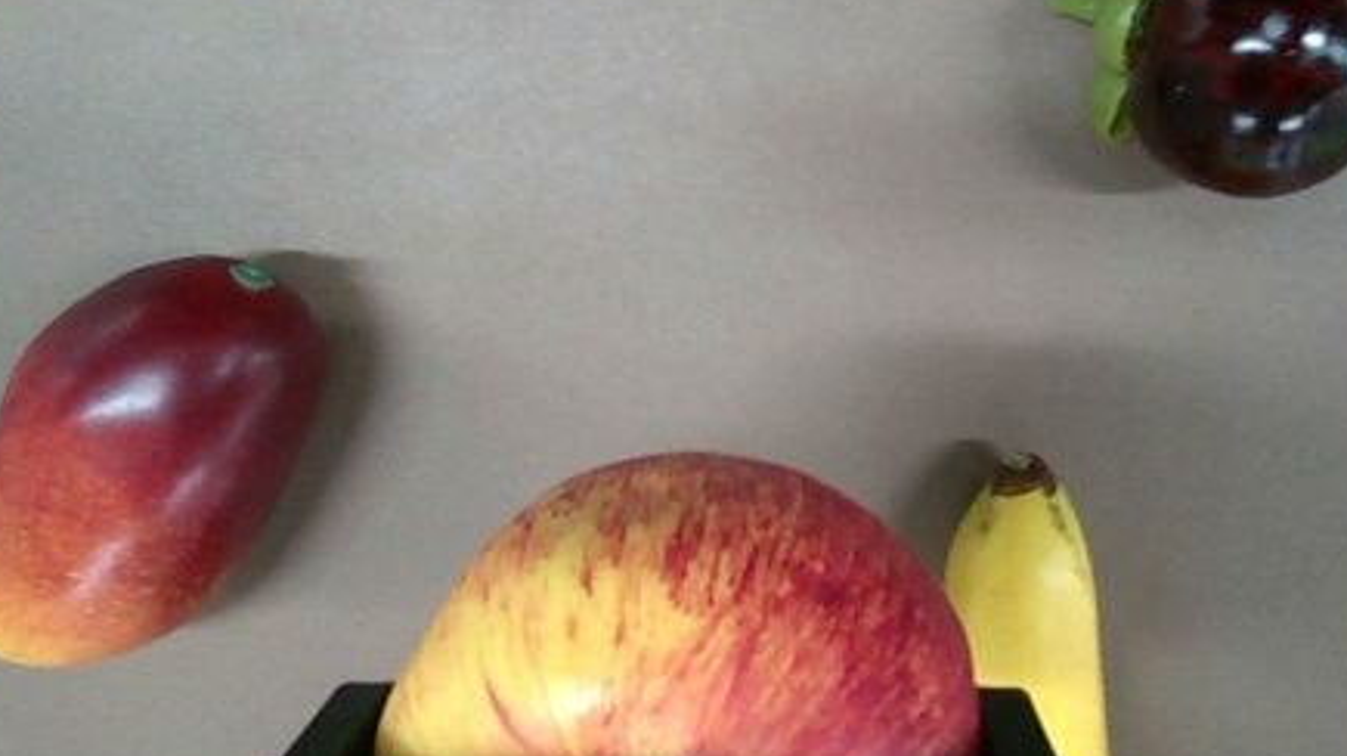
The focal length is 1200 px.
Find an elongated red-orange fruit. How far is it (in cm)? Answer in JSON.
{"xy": [134, 453], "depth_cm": 26.8}
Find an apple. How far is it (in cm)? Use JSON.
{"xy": [679, 754], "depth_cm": 12.0}
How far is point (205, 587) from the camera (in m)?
0.29
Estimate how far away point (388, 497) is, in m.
0.32
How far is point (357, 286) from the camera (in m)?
0.32
